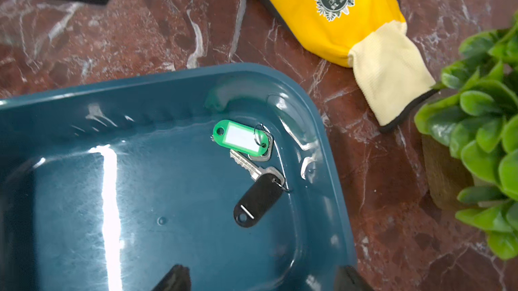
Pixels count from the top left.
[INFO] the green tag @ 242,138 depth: 7.7 inches.
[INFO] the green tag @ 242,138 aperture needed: 0.8 inches.
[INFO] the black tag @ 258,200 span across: 0.9 inches.
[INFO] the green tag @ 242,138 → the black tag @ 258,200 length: 2.0 inches.
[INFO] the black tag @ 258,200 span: 1.9 inches.
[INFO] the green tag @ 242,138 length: 1.9 inches.
